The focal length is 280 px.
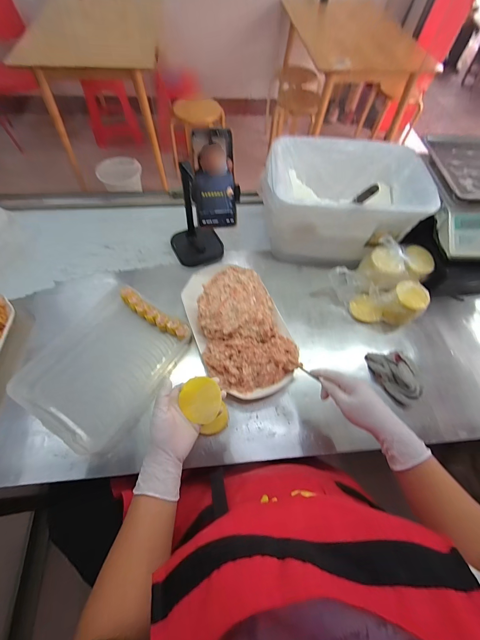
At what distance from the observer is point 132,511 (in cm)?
36.2

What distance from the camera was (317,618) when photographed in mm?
192

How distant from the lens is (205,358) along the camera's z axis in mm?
550

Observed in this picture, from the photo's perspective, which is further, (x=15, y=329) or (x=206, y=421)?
(x=15, y=329)

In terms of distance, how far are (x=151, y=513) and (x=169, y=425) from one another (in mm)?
108

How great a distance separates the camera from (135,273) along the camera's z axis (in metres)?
0.701

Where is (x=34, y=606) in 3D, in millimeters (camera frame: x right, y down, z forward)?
(-702, 981, 945)

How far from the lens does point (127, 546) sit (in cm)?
33.7

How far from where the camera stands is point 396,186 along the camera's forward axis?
0.670 metres

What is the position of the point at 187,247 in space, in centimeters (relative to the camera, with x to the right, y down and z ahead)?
(-13.8, -19.2, 73.0)

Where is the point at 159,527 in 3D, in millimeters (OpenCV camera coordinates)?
(-104, 269, 358)

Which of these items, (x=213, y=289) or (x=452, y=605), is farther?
(x=213, y=289)

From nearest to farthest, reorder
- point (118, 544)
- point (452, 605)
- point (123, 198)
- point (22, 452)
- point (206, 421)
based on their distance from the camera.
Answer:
point (452, 605) → point (118, 544) → point (206, 421) → point (22, 452) → point (123, 198)

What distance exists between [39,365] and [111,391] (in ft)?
0.500

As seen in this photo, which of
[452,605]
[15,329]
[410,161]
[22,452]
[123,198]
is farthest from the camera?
[123,198]

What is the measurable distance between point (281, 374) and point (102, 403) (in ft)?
1.173

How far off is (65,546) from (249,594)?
49.5cm

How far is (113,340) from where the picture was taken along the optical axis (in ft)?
1.969

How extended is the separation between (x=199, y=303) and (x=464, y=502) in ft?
1.694

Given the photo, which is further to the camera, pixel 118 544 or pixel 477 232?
pixel 477 232

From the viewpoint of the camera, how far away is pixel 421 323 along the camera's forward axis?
678mm

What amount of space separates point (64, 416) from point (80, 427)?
0.038 metres

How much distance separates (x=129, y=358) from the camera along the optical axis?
0.587 m
